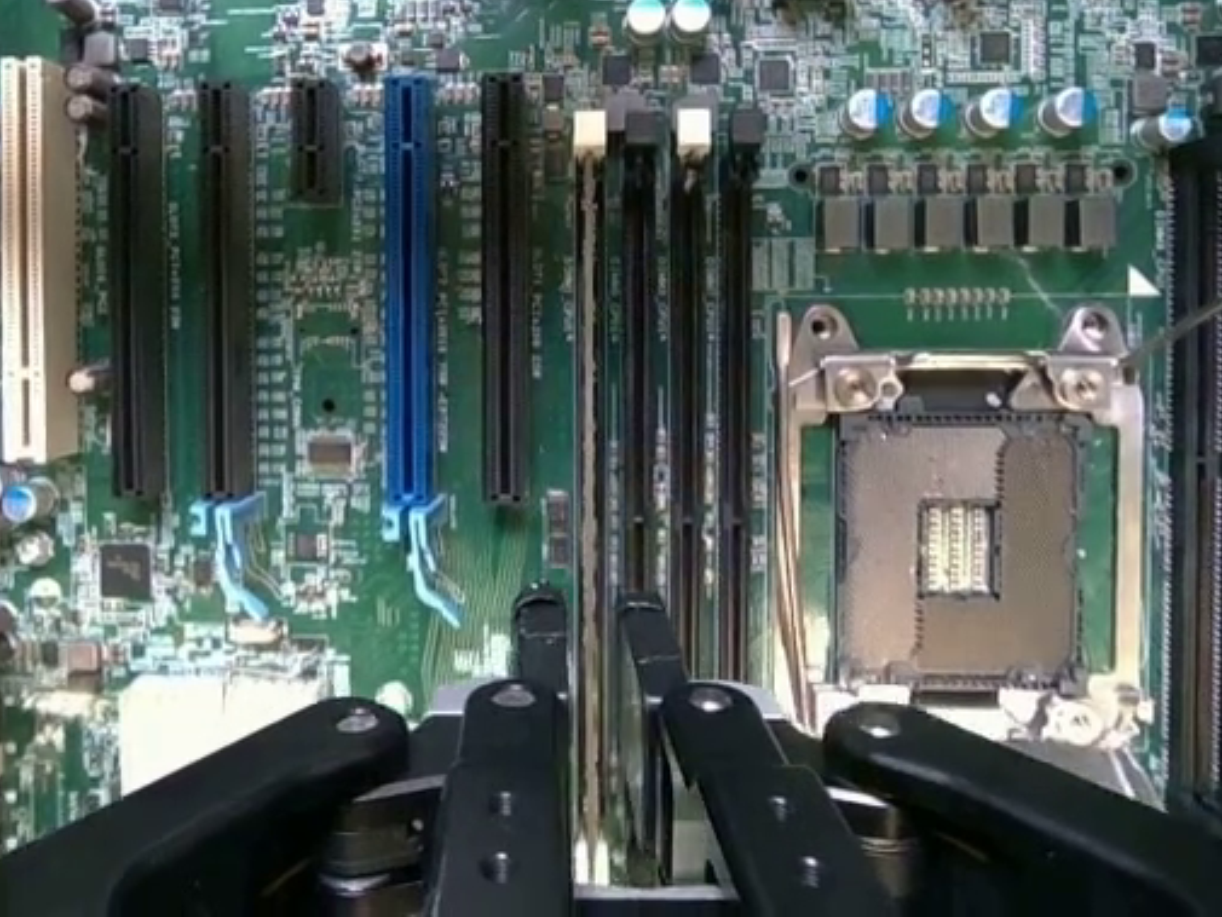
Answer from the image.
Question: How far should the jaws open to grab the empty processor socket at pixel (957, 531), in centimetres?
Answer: Roughly 4.8 centimetres.

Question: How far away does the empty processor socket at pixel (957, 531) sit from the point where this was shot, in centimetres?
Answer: Roughly 20.0 centimetres from the viewpoint.

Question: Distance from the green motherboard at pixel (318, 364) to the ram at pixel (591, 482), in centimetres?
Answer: Straight line: 6.5 centimetres.

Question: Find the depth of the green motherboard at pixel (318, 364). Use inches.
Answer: 8.3 inches or so.

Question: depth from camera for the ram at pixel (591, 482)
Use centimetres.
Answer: Around 20.3 centimetres.

